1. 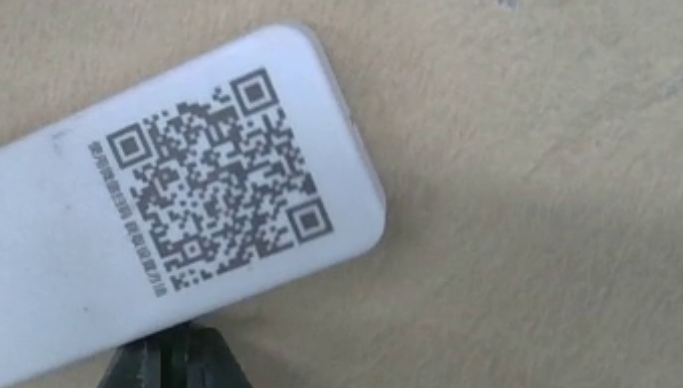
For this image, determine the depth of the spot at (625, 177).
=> 14.5cm.
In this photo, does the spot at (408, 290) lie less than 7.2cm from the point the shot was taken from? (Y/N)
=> N.
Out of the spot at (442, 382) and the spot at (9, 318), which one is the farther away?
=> The spot at (442, 382).
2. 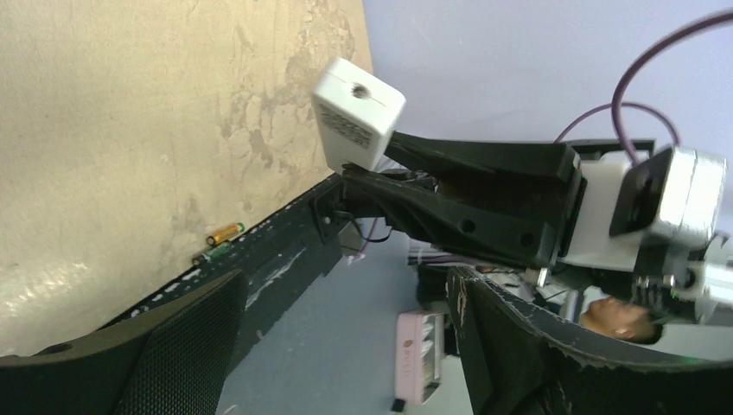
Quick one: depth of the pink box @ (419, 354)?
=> 79.5cm.
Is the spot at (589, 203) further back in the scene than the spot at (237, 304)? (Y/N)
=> Y.
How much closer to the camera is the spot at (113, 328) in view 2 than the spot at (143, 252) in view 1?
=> 4.3cm.
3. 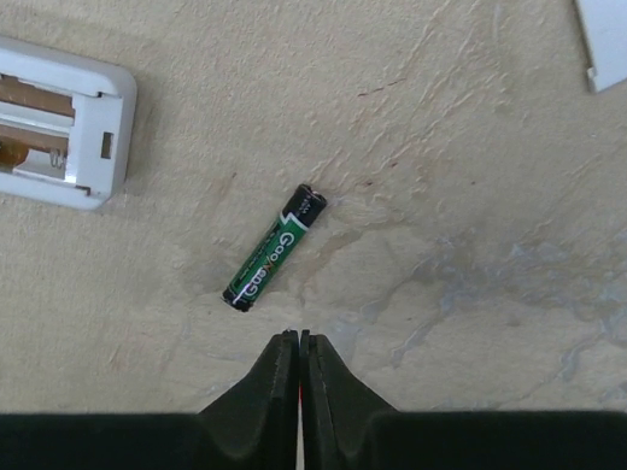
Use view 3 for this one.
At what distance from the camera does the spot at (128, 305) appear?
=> 16.7cm.
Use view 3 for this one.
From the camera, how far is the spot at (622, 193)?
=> 16.5cm.
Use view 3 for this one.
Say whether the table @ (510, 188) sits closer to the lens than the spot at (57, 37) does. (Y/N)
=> N.
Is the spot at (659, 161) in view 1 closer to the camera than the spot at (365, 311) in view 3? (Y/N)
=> Y.
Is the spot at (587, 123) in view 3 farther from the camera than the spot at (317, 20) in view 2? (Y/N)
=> N.
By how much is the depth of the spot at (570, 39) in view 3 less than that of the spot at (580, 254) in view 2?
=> 5.5cm.
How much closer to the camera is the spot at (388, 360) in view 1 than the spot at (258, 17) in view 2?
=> 26.9cm.
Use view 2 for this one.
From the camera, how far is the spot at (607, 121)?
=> 67.9cm.
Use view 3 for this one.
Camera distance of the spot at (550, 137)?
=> 15.7cm.
